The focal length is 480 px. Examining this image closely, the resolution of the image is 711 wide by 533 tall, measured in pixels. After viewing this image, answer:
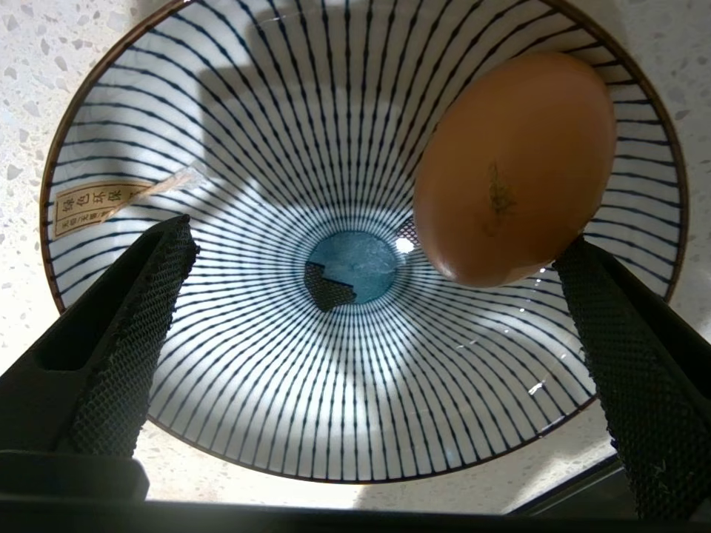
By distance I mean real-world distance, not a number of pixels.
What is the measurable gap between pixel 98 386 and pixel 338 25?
10.3 centimetres

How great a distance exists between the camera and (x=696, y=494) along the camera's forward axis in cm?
7.6

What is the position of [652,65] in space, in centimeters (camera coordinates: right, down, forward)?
(8.4, -5.7, 13.8)

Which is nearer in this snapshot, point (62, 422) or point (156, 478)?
point (62, 422)

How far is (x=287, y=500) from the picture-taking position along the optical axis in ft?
0.841

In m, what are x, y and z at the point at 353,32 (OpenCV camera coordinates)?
(-0.001, -0.062, 0.125)

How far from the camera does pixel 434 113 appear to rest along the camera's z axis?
140mm

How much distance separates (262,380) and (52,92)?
12.5 centimetres

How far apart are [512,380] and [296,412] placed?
8.7 centimetres

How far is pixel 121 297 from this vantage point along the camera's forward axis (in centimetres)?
9.5

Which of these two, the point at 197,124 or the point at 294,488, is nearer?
the point at 197,124

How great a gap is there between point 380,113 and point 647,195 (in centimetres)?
8.0

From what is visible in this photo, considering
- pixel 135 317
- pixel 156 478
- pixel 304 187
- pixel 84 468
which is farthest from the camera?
pixel 156 478

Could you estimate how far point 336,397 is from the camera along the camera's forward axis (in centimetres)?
19.7

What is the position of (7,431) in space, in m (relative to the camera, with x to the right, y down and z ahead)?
(-0.050, 0.024, 0.065)

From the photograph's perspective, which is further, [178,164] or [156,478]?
[156,478]

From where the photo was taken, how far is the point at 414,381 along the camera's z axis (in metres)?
0.194

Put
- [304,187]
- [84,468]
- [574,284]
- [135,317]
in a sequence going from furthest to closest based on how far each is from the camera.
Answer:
[304,187] → [574,284] → [135,317] → [84,468]

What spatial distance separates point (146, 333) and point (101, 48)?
88 mm

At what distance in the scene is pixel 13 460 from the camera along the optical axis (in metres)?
0.059

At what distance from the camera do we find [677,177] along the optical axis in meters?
0.132

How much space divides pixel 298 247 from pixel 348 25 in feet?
0.234

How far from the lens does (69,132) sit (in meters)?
0.111
